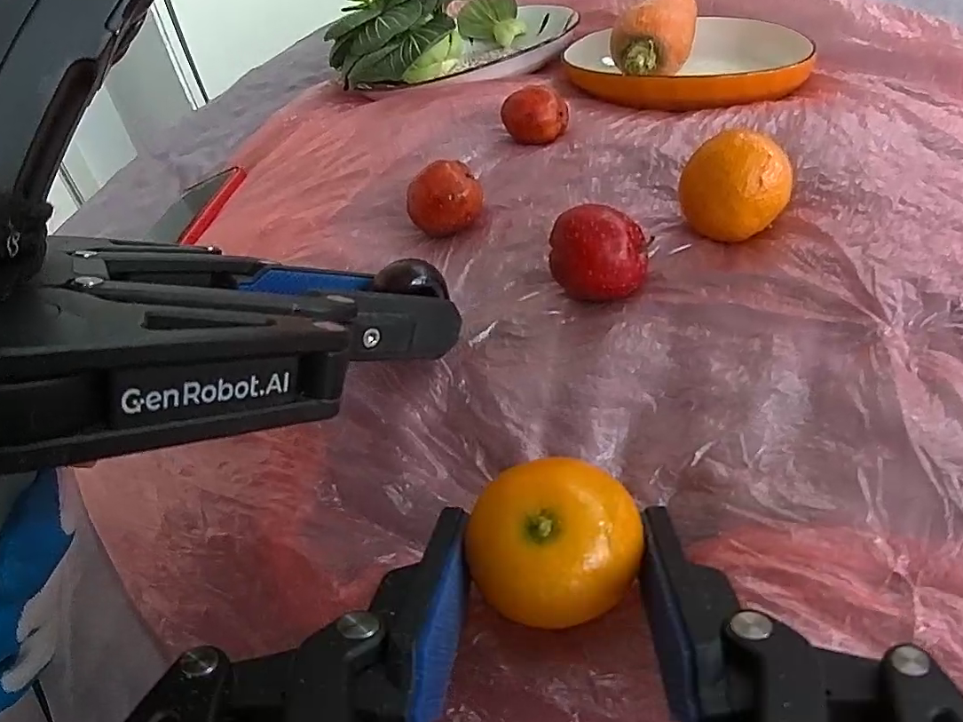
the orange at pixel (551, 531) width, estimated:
3.5 centimeters
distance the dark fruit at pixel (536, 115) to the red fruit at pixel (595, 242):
11.9 centimeters
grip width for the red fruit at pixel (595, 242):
3.1 centimeters
